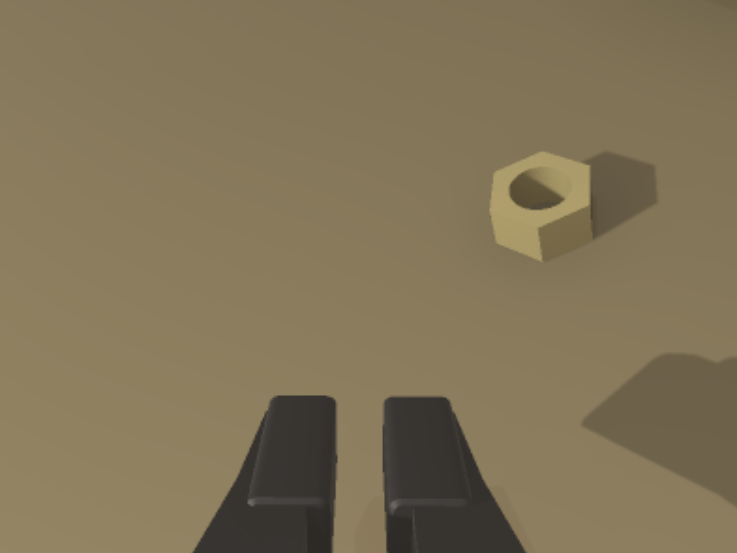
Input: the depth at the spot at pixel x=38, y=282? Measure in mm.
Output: About 193mm.
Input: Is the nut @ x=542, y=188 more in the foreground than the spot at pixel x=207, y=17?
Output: Yes.
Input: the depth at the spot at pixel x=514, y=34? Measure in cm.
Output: About 20.9cm.
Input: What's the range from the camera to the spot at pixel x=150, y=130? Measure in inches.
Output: About 8.9in.
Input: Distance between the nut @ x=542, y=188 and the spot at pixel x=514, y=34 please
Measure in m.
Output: About 0.067m.
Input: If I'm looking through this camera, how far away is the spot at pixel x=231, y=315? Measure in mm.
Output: About 167mm.
